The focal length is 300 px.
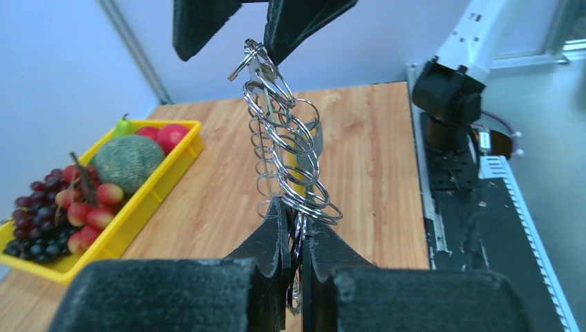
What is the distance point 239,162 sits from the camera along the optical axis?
616 millimetres

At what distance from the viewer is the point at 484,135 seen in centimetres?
50.8

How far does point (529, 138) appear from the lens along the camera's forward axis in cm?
48.9

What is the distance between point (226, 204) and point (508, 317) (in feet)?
1.74

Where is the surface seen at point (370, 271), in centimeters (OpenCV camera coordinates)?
(0.8, 1.1, 3.3)

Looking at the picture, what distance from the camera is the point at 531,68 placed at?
626 millimetres

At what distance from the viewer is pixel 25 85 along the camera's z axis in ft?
1.94

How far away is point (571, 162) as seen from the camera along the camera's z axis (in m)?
0.44

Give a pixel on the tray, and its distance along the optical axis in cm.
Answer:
(169, 176), 58.3 cm

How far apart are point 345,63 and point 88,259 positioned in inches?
26.46

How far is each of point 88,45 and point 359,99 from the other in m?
0.66

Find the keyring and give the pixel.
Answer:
(287, 135)

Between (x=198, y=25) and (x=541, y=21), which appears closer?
(x=198, y=25)

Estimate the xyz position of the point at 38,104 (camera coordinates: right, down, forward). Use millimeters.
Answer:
(-539, -134, 611)

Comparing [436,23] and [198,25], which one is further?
[436,23]

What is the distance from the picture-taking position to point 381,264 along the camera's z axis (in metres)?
0.39

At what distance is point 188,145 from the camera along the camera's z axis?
2.035 ft

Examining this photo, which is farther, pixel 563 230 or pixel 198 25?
pixel 563 230

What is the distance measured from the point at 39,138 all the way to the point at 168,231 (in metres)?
0.36
